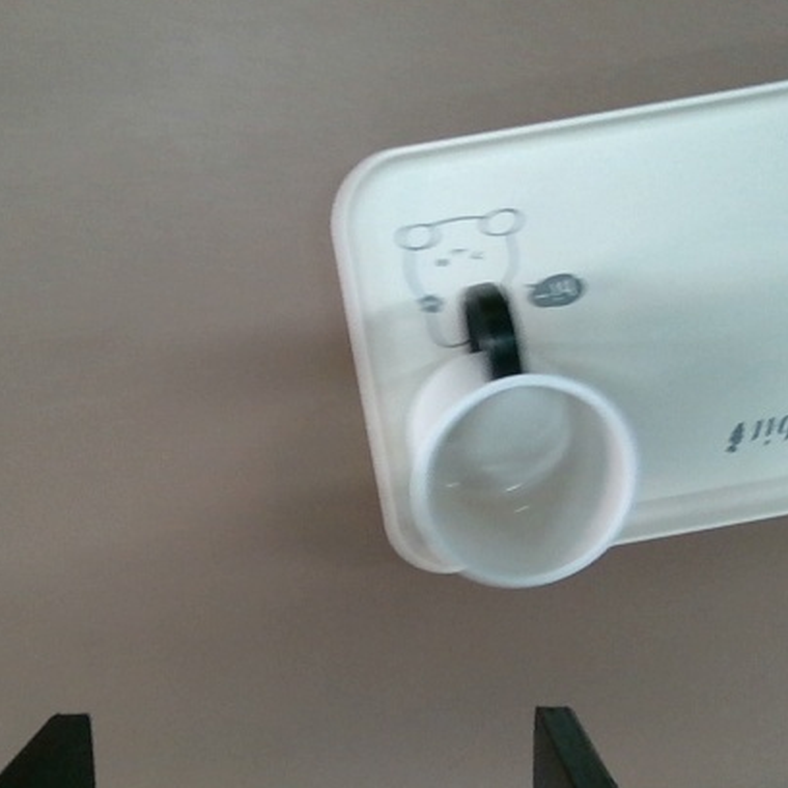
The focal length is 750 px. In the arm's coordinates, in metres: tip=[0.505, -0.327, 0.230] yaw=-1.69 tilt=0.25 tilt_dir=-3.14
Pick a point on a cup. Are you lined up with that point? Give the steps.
Cup: pixel (524, 456)
Going straight down, the gripper lands at: (329, 411)
Offset right in the picture: about 0.104 m
Offset up in the picture: about -0.028 m
Picture right, in the arm's axes = (cos(yaw), sin(yaw)) = (cos(-1.69), sin(-1.69)) = (-0.119, -0.993)
Picture up, in the arm's axes = (-sin(yaw), cos(yaw)) = (0.993, -0.119)
Move = offset right * picture right + offset up * picture up = 0.104 * (-0.119, -0.993) + (-0.028) * (0.993, -0.119) = (-0.040, -0.100) m
Goal = tip + move = (0.505, -0.327) + (-0.040, -0.100) = (0.465, -0.427) m
Length of the move = sqrt((-0.040)^2 + (-0.100)^2) = 0.108 m
Lined up (within 0.02 m)? 0.108 >= 0.02, so no
